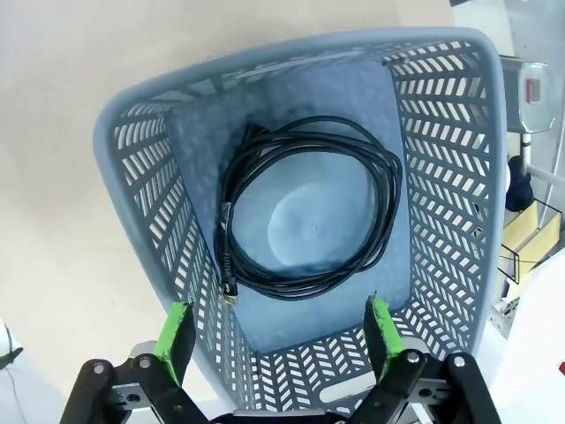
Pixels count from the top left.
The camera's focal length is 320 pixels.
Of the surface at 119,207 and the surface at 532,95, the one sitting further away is the surface at 532,95.
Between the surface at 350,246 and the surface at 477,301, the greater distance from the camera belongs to the surface at 350,246.
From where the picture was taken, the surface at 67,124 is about 221 millimeters away.
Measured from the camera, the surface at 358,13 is 231 millimeters away.
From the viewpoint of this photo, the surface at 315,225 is 296 millimeters away.
